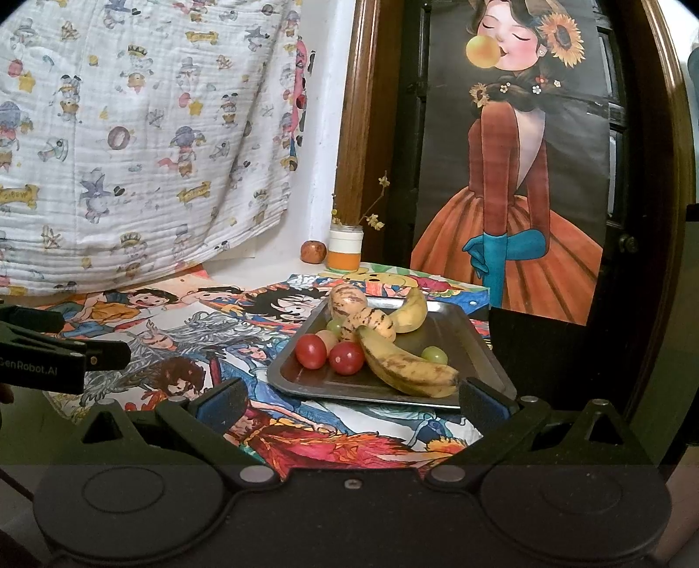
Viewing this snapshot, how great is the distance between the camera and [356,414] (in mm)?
230

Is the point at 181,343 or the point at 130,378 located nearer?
the point at 130,378

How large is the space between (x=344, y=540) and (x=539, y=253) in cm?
99.7

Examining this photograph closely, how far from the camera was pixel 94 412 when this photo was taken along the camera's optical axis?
6.3 cm

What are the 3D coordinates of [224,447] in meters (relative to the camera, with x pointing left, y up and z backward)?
(0.028, -0.032, -0.063)

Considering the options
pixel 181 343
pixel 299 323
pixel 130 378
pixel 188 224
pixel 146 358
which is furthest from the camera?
pixel 188 224

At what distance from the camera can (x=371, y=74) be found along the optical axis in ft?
2.418

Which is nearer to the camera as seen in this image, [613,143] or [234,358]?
[234,358]

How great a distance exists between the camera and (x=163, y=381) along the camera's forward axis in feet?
0.693

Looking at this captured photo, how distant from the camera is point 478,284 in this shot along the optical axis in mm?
951

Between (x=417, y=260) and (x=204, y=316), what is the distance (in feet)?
2.518

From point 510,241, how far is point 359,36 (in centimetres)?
75.3

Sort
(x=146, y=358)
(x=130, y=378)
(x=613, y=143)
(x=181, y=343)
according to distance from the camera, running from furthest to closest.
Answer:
(x=613, y=143), (x=181, y=343), (x=146, y=358), (x=130, y=378)

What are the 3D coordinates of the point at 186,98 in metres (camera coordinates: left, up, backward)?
(0.271, 0.328, -0.405)

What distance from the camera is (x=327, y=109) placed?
805 mm

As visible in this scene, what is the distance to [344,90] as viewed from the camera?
77.5 centimetres

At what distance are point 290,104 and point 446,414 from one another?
28.12 inches

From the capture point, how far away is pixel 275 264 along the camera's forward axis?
772mm

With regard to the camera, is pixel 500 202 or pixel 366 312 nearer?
pixel 366 312

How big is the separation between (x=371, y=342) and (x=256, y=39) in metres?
0.625

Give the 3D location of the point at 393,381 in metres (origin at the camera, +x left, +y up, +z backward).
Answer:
(-0.033, -0.065, -0.255)

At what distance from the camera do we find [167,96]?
371mm

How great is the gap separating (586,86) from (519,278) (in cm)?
69.1
